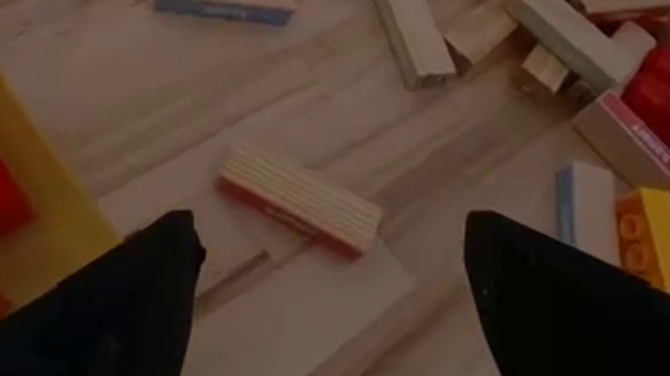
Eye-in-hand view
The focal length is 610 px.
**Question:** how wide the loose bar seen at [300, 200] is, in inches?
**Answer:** roughly 1.1 inches

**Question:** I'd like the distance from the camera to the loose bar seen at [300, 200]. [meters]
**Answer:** roughly 0.277 meters

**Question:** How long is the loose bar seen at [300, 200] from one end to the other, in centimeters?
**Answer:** roughly 7.8 centimeters

